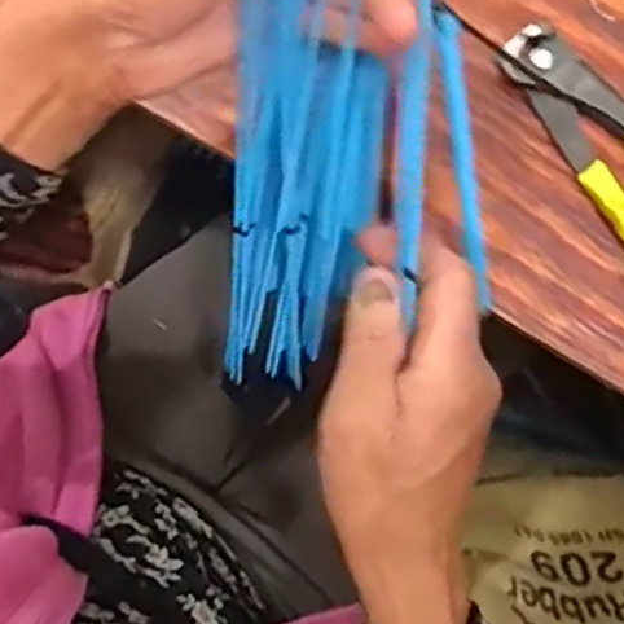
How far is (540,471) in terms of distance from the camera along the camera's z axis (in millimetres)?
951

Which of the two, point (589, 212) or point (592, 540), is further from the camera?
point (592, 540)

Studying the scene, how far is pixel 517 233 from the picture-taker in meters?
0.438

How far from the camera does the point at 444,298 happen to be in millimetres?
358

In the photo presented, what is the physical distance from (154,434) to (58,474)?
0.101 meters

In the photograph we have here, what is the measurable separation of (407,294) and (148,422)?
27.6cm

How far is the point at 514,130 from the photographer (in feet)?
1.452

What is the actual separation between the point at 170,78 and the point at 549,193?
198 millimetres

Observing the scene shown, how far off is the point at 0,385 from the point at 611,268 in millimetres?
365

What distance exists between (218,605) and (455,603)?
0.534ft

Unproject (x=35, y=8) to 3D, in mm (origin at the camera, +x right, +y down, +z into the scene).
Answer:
(-96, -105, 313)

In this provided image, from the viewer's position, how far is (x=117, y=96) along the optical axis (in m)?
0.340

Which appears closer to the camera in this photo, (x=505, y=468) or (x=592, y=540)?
(x=592, y=540)

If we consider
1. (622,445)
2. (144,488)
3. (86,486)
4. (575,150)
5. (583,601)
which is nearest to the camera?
(575,150)

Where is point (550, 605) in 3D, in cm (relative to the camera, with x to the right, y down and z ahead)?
(20.1, 24.4, 78.5)

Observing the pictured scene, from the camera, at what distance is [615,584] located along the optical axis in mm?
815

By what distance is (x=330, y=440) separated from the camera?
0.355m

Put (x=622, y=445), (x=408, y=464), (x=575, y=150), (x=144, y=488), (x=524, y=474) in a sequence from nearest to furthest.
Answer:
(x=408, y=464), (x=575, y=150), (x=144, y=488), (x=524, y=474), (x=622, y=445)

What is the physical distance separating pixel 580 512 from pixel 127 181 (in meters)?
0.651

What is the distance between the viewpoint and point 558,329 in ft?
1.411

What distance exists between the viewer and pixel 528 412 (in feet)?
3.863

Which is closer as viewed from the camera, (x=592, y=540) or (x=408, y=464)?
(x=408, y=464)

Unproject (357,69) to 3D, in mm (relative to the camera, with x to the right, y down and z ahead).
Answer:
(18, -96, 357)
